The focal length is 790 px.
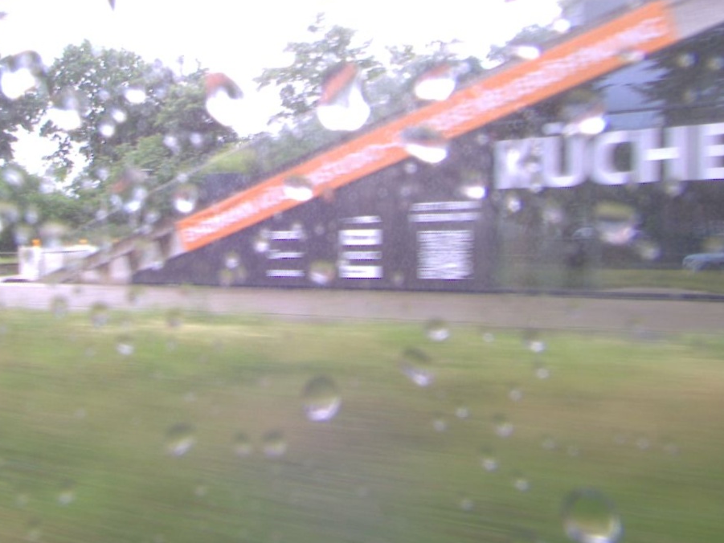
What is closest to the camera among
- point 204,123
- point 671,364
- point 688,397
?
point 688,397

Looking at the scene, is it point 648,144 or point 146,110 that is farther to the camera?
point 146,110

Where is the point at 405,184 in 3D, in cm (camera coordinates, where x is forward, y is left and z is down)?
(1728, -90, -182)

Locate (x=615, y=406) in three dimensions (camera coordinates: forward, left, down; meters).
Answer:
(5.96, -1.79, 0.93)

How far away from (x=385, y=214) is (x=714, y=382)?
1161 centimetres

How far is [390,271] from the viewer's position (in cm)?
1755

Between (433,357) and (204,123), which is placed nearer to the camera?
(433,357)

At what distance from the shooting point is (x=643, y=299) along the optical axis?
50.0 ft

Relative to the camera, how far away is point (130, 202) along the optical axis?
4862 centimetres

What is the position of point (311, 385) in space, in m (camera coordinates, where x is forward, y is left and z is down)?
(6.46, 0.42, 0.89)

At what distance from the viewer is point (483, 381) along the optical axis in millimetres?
6782

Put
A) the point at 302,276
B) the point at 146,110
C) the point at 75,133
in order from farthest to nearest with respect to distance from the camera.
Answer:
1. the point at 75,133
2. the point at 146,110
3. the point at 302,276

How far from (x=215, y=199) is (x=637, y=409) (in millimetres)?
15373

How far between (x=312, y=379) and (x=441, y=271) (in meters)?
10.3

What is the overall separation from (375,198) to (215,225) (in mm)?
4486

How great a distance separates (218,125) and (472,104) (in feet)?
131

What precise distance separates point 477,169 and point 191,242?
770 centimetres

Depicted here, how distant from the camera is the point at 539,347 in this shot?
26.4ft

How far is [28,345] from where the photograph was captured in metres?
8.22

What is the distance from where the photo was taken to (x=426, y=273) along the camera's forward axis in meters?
17.2

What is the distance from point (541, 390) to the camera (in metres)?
6.50

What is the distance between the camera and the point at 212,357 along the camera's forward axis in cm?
782

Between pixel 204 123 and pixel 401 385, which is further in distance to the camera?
pixel 204 123
